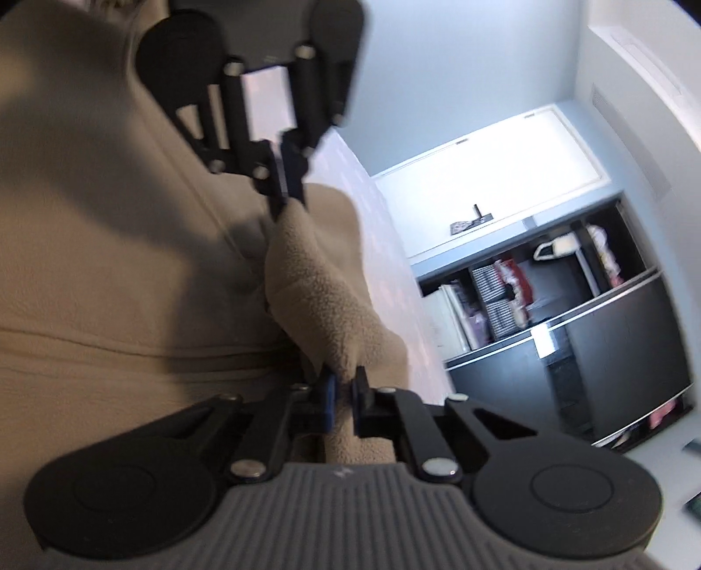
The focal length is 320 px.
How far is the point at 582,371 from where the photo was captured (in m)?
1.829

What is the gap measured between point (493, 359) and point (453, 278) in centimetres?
73.6

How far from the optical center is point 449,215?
2411mm

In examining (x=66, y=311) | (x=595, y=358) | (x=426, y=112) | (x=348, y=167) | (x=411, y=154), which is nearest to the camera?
(x=66, y=311)

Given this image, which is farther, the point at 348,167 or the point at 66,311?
the point at 348,167

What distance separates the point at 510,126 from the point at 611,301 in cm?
167.1

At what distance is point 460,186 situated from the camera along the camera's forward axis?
241.6cm

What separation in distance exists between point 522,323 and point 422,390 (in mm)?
1754

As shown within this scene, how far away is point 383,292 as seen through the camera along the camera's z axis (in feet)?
2.711

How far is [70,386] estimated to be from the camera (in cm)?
11.3

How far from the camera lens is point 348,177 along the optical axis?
39.31 inches

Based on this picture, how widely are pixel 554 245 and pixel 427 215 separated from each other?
1129 millimetres

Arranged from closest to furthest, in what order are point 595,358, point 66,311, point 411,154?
point 66,311 → point 595,358 → point 411,154

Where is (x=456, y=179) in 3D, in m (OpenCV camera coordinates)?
(0.903, -0.949, 2.435)

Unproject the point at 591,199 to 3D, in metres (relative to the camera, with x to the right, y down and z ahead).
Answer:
(1.916, -0.759, 1.940)

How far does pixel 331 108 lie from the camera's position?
132 millimetres

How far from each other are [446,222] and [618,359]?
170.2cm

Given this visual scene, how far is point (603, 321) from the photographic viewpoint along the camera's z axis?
1814 millimetres

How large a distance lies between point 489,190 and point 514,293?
0.820 metres

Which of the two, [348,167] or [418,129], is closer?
[348,167]

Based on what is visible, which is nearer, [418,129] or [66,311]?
[66,311]

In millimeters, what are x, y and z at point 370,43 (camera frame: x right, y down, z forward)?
(153, -1492, 1512)

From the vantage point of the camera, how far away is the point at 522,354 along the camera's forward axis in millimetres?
2051
